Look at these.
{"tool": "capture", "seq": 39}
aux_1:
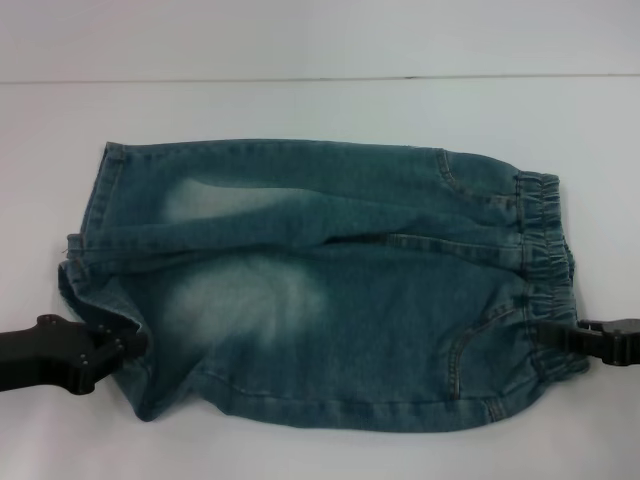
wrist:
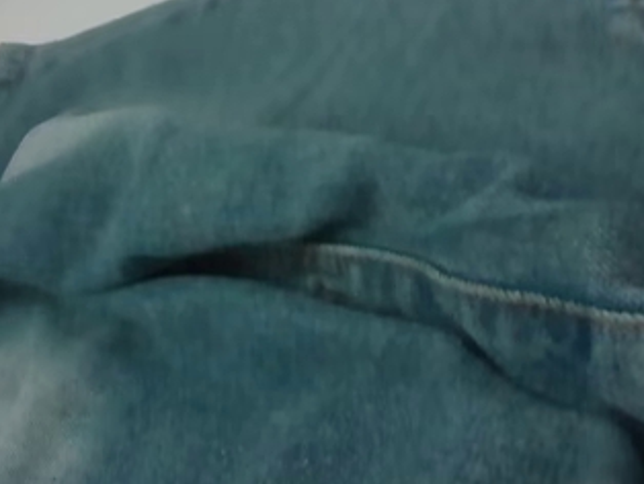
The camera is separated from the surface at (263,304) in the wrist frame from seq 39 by 13.3 inches.
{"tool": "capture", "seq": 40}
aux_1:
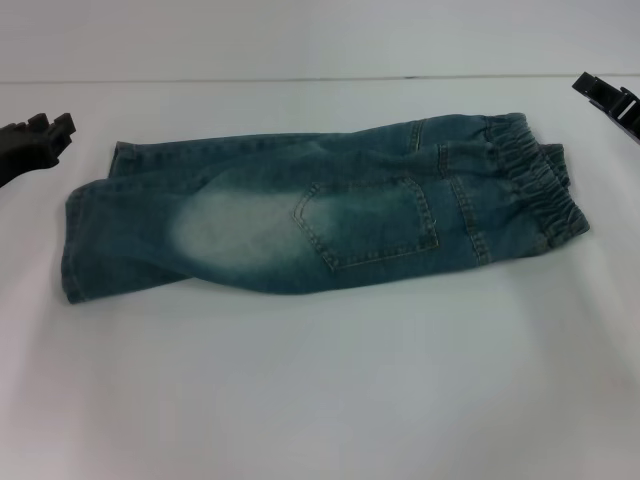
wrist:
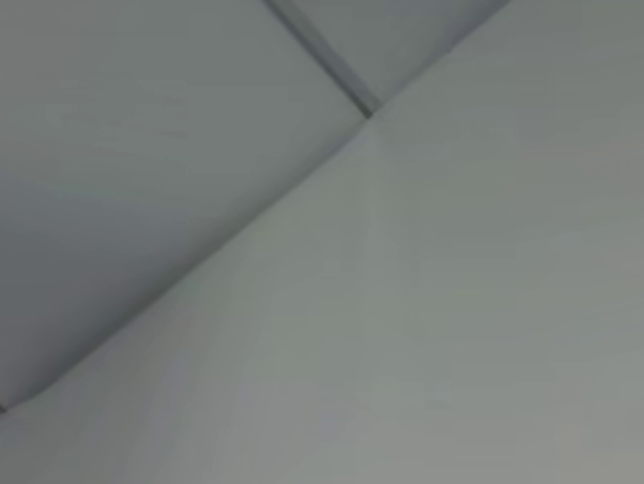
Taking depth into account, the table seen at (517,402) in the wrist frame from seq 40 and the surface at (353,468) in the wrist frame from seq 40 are 3.4 inches apart.
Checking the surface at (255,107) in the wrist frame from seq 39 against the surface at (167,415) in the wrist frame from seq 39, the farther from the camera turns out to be the surface at (255,107) in the wrist frame from seq 39.
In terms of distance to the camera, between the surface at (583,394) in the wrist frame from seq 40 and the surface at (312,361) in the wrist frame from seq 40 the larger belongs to the surface at (312,361) in the wrist frame from seq 40.
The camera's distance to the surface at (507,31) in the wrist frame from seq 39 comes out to 13.8 inches.
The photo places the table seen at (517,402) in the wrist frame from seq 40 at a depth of 19.2 inches.
